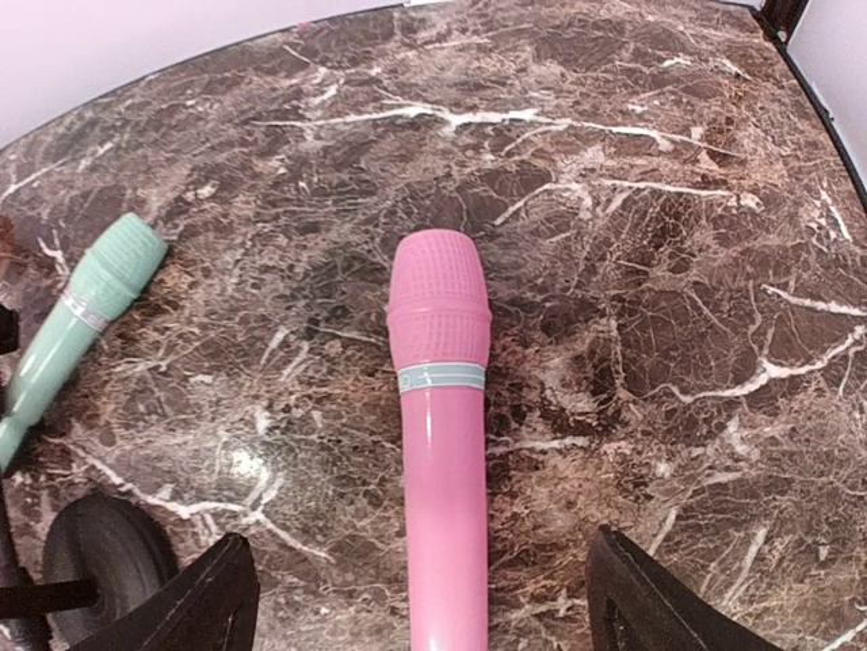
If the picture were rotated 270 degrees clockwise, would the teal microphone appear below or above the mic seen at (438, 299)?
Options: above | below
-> below
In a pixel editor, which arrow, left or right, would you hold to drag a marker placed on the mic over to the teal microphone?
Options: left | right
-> left
